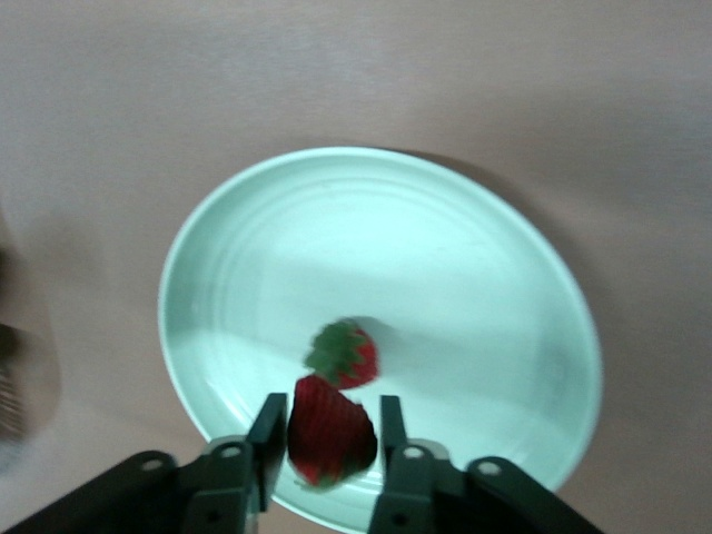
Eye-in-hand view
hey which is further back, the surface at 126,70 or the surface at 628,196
The surface at 126,70

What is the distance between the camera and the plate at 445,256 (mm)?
~181 mm

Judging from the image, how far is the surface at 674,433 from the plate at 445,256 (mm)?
~128 mm

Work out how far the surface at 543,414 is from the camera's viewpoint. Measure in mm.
~185 mm

